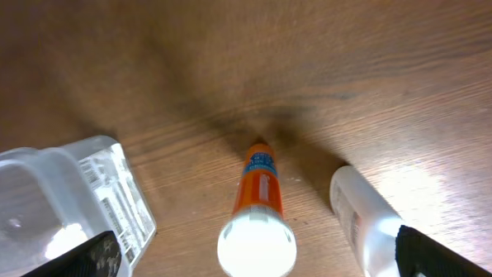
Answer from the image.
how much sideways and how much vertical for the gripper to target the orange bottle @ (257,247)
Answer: 0.5 cm to the right, 2.6 cm down
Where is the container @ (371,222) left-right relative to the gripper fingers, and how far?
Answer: 7.4 cm to the right
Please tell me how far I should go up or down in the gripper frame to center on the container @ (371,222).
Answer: 3.5 cm down
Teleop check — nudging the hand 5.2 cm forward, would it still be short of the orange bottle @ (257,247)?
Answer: no
